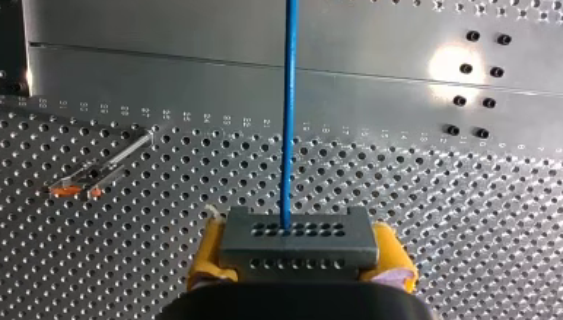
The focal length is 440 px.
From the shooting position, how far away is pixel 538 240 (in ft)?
1.550

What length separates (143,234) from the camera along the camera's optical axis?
476mm

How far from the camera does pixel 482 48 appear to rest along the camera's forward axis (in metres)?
0.418

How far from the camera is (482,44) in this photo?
0.417 metres

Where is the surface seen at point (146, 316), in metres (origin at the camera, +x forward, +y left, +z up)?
(0.505, 0.155, -0.179)

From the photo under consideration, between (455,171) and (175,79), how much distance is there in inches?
11.73

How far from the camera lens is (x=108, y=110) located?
1.441ft

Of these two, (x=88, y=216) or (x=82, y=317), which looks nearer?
(x=88, y=216)

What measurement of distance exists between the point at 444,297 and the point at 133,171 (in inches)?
14.52

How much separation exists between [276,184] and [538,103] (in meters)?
0.274

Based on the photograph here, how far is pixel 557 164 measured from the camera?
0.449m

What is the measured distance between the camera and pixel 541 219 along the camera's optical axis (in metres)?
0.466

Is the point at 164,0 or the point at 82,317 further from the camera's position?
the point at 82,317

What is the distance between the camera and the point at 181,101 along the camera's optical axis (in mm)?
436

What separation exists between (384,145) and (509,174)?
0.136 metres

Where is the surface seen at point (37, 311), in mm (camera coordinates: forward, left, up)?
(504, 278, -173)

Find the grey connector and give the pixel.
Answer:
(299, 233)

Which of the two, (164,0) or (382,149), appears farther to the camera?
(382,149)
